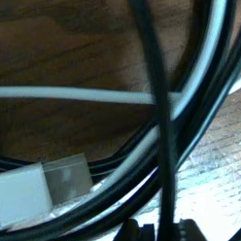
### Report the depth value at point (134,131).
[A] 243 mm [B] 111 mm
[B] 111 mm

### How far is point (147,112) from me, looking through this camera?
[A] 109 mm [B] 160 mm
[A] 109 mm

### How far from the camera would you say point (107,159) is?
[A] 26 mm [B] 53 mm [C] 109 mm
[C] 109 mm

### What depth would a depth sensor at the camera report for point (2,120)?
[A] 503 mm [B] 230 mm [C] 48 mm [D] 105 mm
[D] 105 mm

### Q: distance between point (2,120) and point (96,65)?
[A] 35 mm [B] 22 mm
[A] 35 mm

